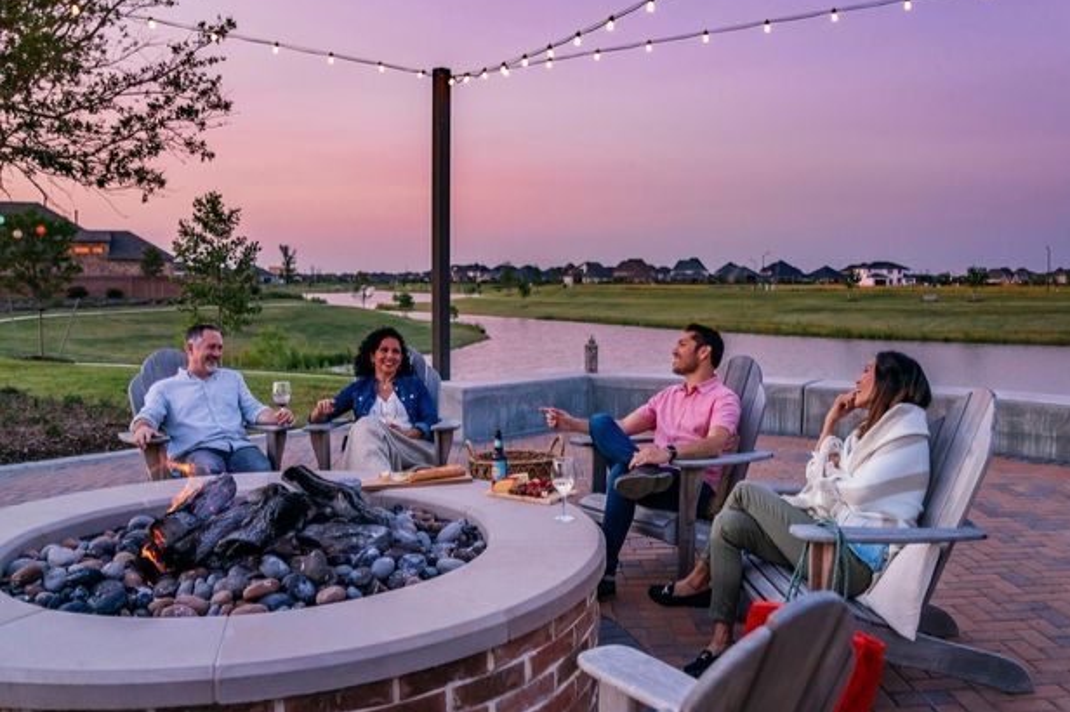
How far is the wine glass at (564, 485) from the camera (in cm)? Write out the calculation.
Edge pixels: (563, 457), (563, 522)
Real span ≈ 25.3 cm
Span in pixels = 522 - 457 = 65 px
Focal length ≈ 890 px
Depth = focal length × real span / span in pixels = 890 × 25.3 / 65 = 346.4 cm
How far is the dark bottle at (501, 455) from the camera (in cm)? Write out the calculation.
Edge pixels: (499, 428), (499, 481)
Real span ≈ 24.4 cm
Span in pixels = 481 - 428 = 53 px
Depth = focal length × real span / span in pixels = 890 × 24.4 / 53 = 409.7 cm
